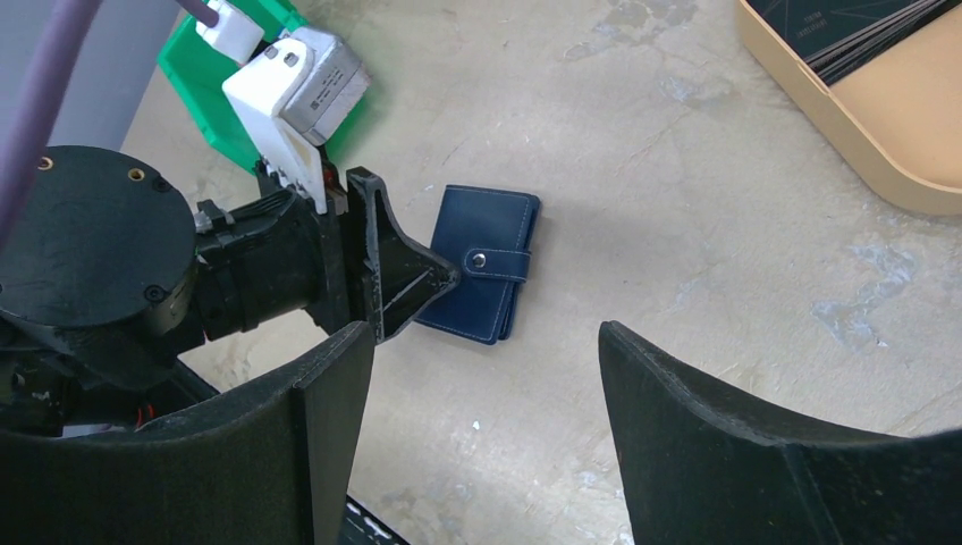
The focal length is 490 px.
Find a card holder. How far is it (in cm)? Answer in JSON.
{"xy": [489, 216], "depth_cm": 33.9}
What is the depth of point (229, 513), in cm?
6.9
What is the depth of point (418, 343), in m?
0.370
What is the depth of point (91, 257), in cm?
15.8
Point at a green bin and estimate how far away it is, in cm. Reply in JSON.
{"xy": [199, 68], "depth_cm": 46.5}
